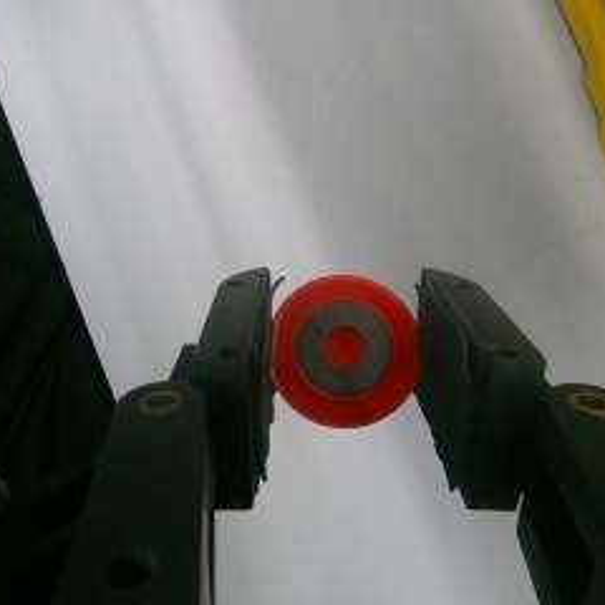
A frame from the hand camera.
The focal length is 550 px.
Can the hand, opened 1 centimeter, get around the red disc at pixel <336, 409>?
no
